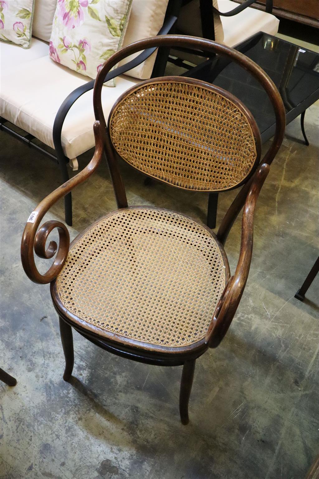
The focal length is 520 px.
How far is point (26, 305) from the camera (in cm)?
165.6
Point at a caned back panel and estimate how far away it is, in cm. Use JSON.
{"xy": [185, 134], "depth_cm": 132.1}
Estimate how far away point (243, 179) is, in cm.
127.0
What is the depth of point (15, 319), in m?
1.619
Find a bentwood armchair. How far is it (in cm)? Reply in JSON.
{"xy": [159, 248], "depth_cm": 135.2}
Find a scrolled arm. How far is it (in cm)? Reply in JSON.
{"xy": [241, 268], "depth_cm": 110.9}
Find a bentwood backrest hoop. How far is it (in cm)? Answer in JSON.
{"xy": [188, 94], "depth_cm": 127.4}
